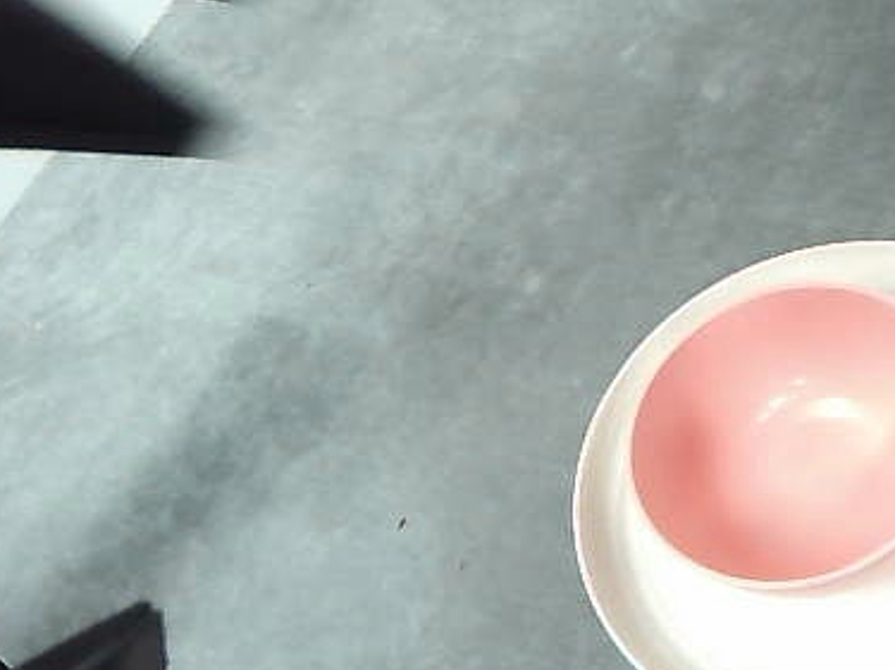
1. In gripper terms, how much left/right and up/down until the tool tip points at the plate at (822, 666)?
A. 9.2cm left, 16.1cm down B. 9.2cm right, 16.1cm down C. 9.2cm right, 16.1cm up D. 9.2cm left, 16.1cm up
B
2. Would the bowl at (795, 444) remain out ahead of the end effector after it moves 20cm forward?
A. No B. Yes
B
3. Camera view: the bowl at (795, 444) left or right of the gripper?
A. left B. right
B
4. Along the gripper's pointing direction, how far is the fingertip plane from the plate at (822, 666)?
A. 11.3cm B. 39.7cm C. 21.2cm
C
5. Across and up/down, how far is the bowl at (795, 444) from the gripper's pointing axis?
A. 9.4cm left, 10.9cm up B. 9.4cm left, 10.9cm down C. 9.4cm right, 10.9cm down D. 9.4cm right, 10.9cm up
C
